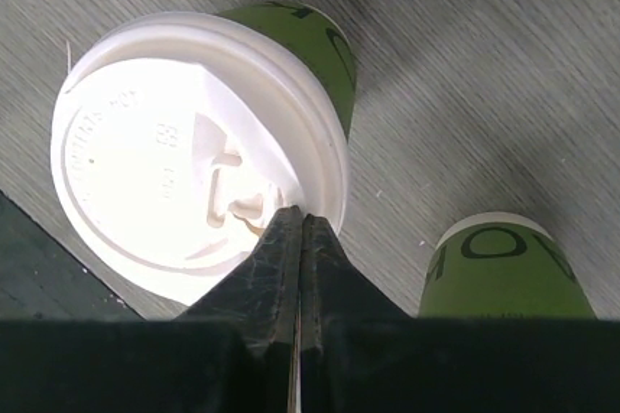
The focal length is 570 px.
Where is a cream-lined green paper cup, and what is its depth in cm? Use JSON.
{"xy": [497, 266], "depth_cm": 22.1}
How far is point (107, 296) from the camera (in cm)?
35.0
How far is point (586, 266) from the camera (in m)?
0.272
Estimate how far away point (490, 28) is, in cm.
23.5
